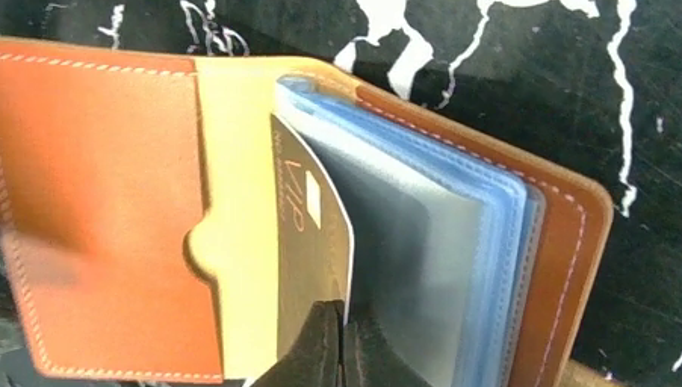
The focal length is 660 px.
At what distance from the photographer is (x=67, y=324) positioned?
0.18 m

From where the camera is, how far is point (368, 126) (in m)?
0.13

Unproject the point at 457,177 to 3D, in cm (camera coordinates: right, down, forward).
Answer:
(2.0, -0.3, 11.5)

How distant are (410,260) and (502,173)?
0.082 ft

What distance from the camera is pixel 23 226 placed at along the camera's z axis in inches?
6.70

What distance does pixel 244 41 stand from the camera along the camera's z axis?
158 millimetres

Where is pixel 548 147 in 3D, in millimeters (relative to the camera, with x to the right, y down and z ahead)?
(42, -9, 132)

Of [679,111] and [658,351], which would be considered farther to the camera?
[658,351]

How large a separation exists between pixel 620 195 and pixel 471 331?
4.1cm

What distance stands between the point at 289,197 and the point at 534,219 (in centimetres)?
6.3

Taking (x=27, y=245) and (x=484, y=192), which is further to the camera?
(x=27, y=245)

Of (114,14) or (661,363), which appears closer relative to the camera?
(661,363)

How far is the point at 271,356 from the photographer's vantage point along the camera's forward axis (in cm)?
19.1

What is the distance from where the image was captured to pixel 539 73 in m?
0.13

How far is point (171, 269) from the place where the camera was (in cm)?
17.4

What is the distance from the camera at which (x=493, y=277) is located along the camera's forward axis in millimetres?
115

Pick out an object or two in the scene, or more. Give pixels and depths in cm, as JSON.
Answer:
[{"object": "dark credit card marked VIP", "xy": [315, 224], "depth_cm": 14.4}]

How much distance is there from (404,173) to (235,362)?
0.10m
